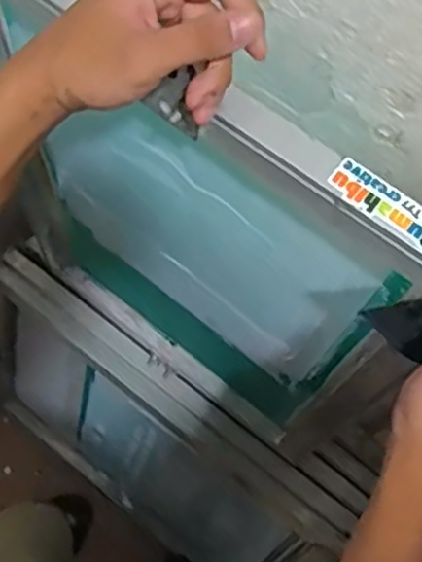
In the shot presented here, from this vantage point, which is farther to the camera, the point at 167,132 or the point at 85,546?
the point at 85,546

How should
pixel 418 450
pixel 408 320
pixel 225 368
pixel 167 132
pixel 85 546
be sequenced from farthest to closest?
pixel 85 546 > pixel 225 368 > pixel 167 132 > pixel 408 320 > pixel 418 450

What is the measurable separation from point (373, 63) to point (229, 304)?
1.096ft

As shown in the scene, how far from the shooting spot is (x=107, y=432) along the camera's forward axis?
1.230 m

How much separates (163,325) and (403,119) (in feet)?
1.959

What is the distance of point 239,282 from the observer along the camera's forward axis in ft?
2.200

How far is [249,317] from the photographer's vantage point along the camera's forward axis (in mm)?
695

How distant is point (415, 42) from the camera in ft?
1.341

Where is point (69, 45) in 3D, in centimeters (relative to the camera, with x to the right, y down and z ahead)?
(-7.4, -12.4, 34.7)

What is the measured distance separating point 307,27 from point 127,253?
398 mm

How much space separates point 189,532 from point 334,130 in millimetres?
955

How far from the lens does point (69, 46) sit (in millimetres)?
347

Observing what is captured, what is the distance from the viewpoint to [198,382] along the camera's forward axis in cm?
101.6

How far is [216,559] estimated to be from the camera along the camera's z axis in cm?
127.4

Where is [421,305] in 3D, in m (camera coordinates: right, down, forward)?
(0.122, 0.014, 0.392)

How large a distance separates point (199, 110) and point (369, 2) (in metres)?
0.137

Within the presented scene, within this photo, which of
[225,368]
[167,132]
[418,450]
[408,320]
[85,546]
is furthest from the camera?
[85,546]

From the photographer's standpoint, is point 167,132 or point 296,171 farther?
point 167,132

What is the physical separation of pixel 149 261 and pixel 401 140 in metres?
0.359

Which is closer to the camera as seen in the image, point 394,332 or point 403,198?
point 403,198

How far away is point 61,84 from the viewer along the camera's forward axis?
1.151 ft

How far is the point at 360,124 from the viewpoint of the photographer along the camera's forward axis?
49.9cm

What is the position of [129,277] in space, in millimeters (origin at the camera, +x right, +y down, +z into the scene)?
(-119, -6, 995)
